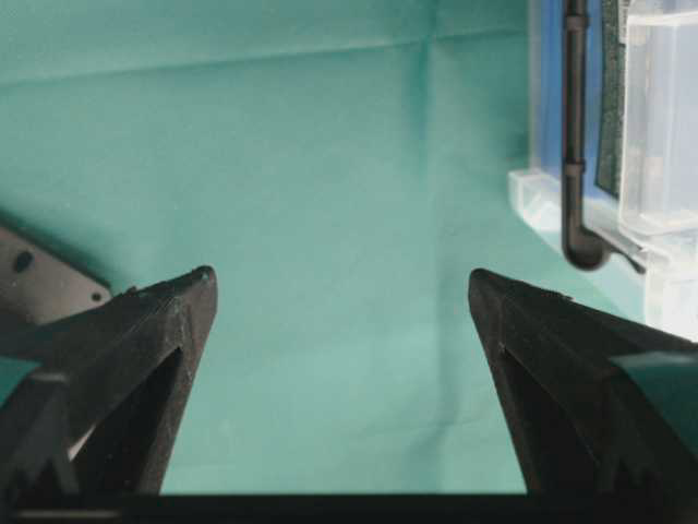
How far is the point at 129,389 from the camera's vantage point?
0.111 meters

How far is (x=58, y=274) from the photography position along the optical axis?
370mm

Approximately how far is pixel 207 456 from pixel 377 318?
0.467 feet

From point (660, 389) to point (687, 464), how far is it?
0.40 inches

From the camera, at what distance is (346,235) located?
0.401m

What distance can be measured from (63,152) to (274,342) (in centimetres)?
16.0

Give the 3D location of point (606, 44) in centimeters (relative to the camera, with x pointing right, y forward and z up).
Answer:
(11.0, 28.3, 8.7)

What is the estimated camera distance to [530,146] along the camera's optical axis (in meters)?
0.400

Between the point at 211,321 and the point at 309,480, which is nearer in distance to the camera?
the point at 211,321

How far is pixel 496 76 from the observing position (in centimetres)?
38.1

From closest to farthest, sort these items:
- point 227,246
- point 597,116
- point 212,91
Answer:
point 597,116 < point 212,91 < point 227,246

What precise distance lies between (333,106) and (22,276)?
187 mm

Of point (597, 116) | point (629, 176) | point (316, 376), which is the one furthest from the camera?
point (316, 376)

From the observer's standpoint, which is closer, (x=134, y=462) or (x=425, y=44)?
(x=134, y=462)

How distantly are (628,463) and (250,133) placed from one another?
0.306 m

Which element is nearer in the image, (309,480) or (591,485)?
(591,485)

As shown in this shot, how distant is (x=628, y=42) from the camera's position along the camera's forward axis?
0.754 ft

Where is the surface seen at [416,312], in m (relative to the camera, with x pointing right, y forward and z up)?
(0.048, 0.428, -0.034)

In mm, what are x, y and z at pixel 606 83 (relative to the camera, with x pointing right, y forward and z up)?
(113, 290, 72)

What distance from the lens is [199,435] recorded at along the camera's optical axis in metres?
0.437

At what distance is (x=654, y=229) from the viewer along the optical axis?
246 mm

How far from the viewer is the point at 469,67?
37.6cm

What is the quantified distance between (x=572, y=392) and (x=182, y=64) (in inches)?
11.60
